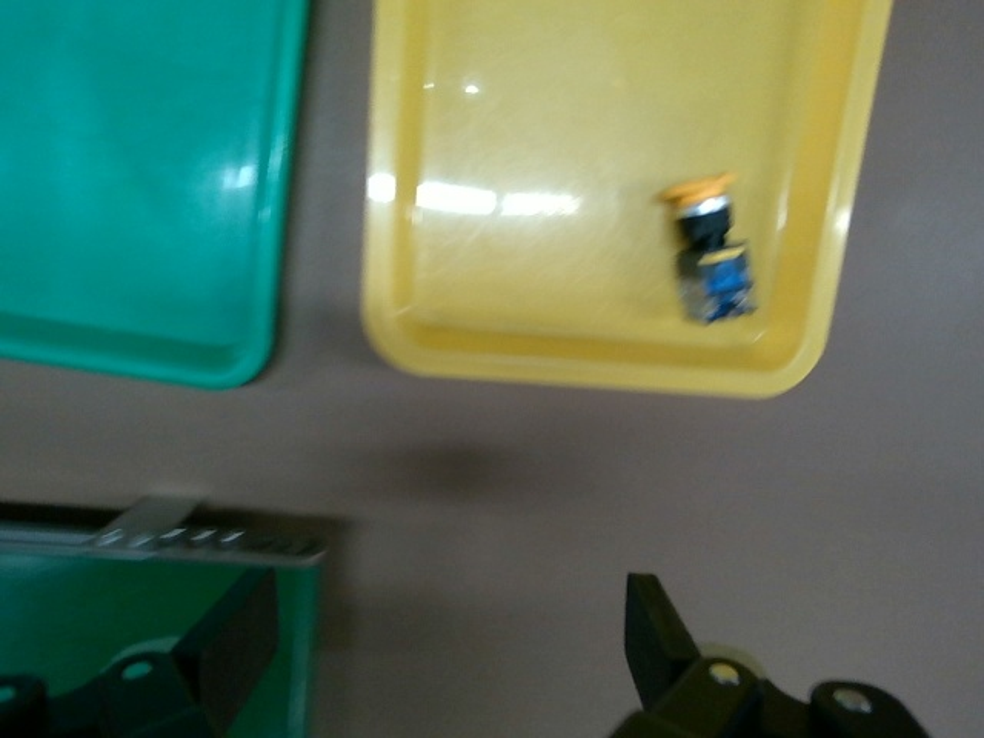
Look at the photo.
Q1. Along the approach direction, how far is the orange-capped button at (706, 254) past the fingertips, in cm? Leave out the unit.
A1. 17.2

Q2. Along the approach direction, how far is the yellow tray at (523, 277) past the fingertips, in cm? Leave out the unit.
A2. 19.7

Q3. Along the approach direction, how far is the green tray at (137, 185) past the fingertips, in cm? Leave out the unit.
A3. 18.0

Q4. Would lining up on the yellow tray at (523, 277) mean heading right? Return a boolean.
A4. true

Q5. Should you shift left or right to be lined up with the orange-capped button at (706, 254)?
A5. right

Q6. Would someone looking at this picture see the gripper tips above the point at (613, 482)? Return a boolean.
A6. false

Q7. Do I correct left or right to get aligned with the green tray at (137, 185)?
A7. left

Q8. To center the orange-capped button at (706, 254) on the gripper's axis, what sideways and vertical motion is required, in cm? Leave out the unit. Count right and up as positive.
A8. [12.7, 10.4]

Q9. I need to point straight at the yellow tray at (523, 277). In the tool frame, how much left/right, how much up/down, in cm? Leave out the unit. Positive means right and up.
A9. [2.9, 9.3]

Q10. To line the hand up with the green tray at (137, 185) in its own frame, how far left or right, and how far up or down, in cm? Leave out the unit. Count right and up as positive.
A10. [-18.5, 14.3]

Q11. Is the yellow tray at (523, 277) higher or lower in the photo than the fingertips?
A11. higher

